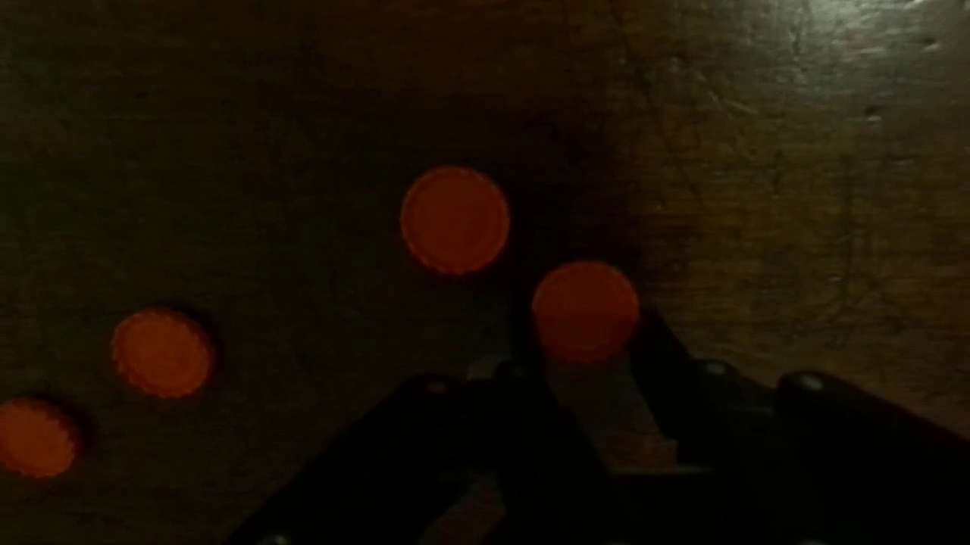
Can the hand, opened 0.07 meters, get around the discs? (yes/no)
yes

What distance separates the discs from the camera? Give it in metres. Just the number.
0.151

